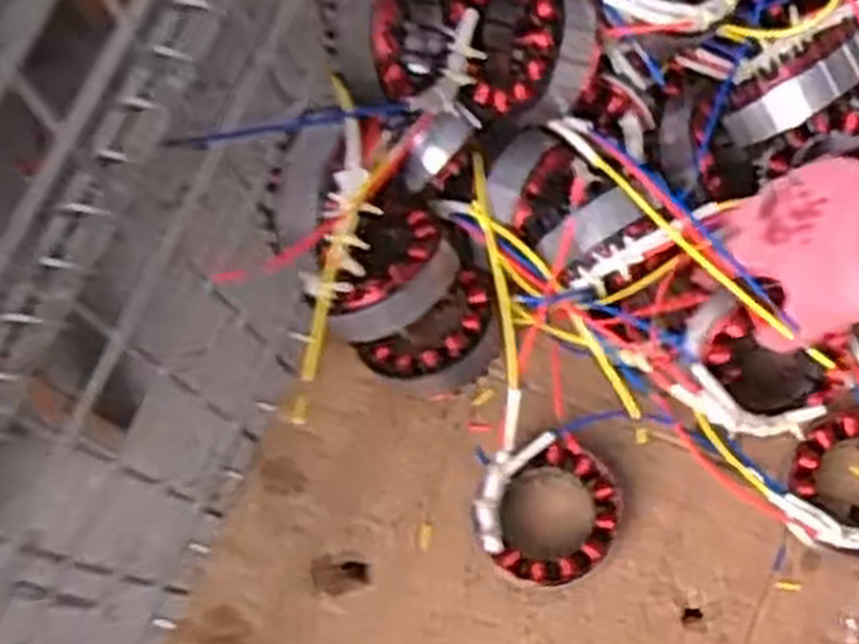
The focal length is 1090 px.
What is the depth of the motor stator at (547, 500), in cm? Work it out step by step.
Endpoints: (547, 431), (547, 588)
Real size ≈ 9.4 cm
Size in pixels = 588 - 431 = 157 px
Distance = focal length × real size / size in pixels = 1090 × 9.4 / 157 = 65.3 cm
